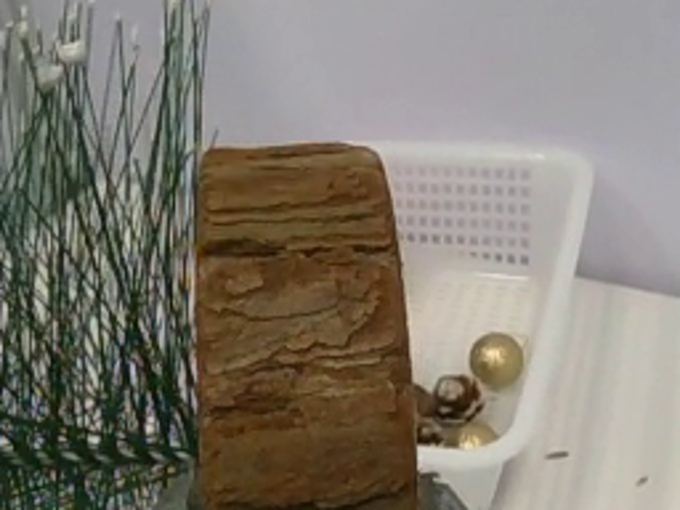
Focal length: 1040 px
**Estimate how far from the lens the spot at 301,407 is. (Unit: millimeters)**
124

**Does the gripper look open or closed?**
It seems to be closed around the brown piece, though its jaws are mostly hidden.

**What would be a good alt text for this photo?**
A rough brown bark-covered piece in front of a white plastic basket, with green artificial needles on the left.

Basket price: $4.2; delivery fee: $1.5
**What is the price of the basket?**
$4.2

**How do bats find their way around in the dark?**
Many bats make high-pitched calls and listen for the echoes.

**How far into the scene is the spot at pixel 346,17, counting from the camera (millimeters)?**
851

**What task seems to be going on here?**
Handling a piece of bark-covered wood

